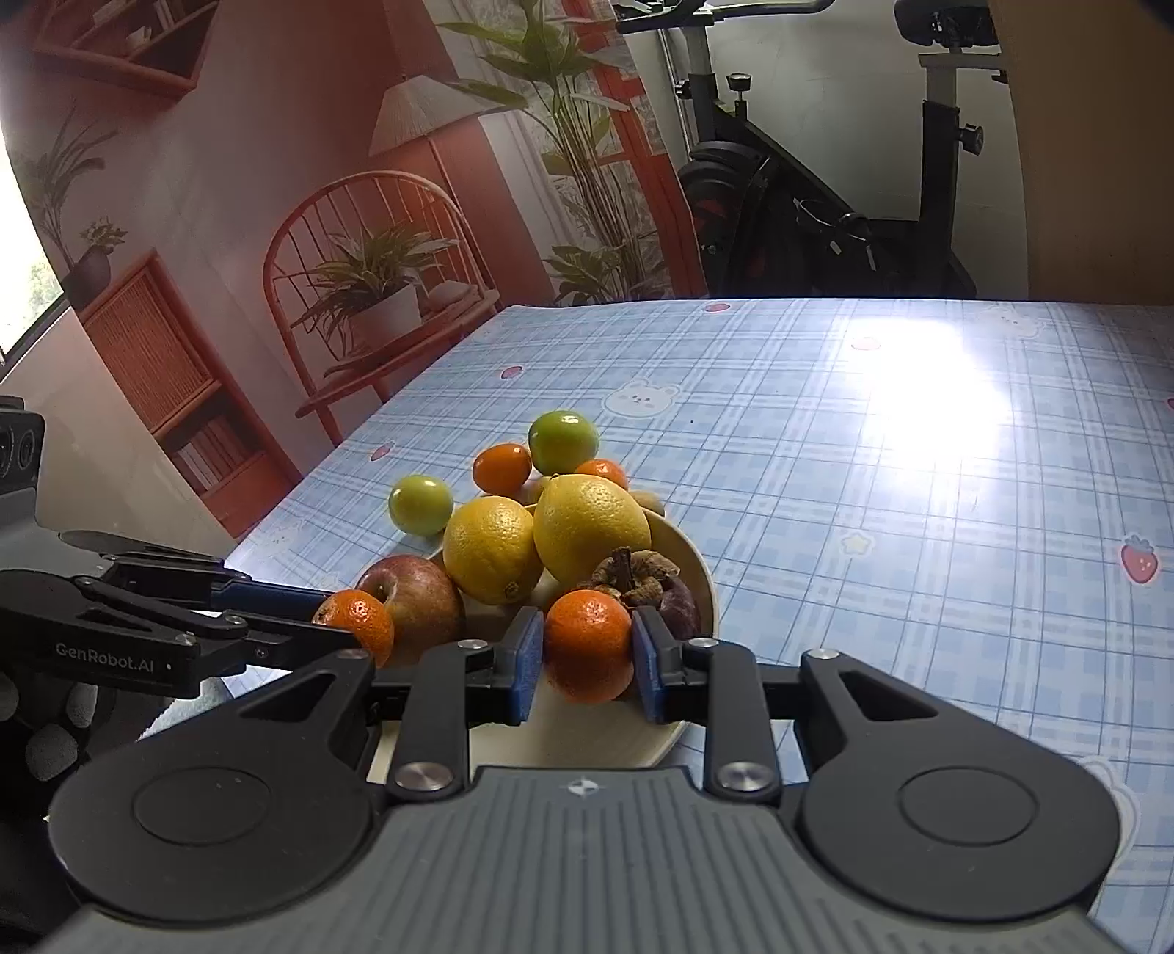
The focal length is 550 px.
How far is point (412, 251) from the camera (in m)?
0.962
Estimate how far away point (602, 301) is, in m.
1.194
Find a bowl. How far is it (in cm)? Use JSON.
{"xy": [564, 733], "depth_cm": 22.9}
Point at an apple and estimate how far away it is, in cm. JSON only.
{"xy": [425, 607], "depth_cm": 26.5}
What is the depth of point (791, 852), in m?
0.043
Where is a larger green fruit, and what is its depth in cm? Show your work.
Location: (564, 439)
Edge pixels: (529, 446), (598, 437)
Apparent size = sqrt((598 - 529)**2 + (446 - 437)**2) = 70 px
Physical size ~ 4.8 cm
Distance from the camera = focal length * physical size / apparent size = 550 * 4.8 / 70 = 37.7 cm
